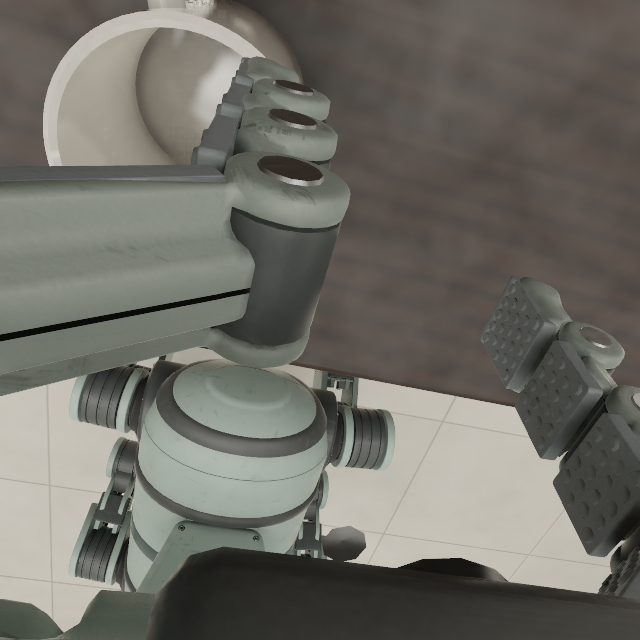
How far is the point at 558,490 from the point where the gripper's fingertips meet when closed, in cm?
8.3

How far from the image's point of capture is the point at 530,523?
169.5 cm

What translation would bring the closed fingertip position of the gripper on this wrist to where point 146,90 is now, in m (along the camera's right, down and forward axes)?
(-0.070, -0.085, 0.090)

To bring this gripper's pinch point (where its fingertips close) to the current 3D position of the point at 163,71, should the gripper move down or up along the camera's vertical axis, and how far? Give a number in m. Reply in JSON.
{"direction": "up", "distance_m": 0.091}

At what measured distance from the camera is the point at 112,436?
145.3 centimetres

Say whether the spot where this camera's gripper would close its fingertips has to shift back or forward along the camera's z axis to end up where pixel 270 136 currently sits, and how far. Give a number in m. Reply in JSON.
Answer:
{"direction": "back", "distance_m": 0.071}

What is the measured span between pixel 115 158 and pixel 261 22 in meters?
0.076

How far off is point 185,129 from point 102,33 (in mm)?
98

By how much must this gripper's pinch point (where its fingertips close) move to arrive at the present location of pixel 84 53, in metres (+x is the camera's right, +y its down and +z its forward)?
(-0.060, -0.060, 0.005)

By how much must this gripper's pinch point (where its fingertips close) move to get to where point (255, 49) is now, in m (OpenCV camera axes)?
(-0.012, -0.061, 0.006)

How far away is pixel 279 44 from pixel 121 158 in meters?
0.075

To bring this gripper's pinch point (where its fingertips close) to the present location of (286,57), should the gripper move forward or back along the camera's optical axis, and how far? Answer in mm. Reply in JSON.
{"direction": "forward", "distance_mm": 48}

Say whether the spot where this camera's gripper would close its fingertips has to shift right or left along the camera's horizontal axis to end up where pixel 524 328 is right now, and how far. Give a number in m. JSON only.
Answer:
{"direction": "right", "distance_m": 0.059}

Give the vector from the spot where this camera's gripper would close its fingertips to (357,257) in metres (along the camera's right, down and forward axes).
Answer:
(0.026, -0.018, 0.144)

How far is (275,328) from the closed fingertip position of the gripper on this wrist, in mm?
83

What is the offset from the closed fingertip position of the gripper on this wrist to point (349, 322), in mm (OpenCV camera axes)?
(23, 17, 168)

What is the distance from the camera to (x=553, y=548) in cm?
177.1

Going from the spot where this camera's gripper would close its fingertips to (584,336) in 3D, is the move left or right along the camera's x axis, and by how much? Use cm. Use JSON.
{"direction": "right", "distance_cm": 6.9}

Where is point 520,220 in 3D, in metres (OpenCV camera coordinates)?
(0.104, -0.051, 0.283)

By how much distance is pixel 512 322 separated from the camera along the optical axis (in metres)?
0.147
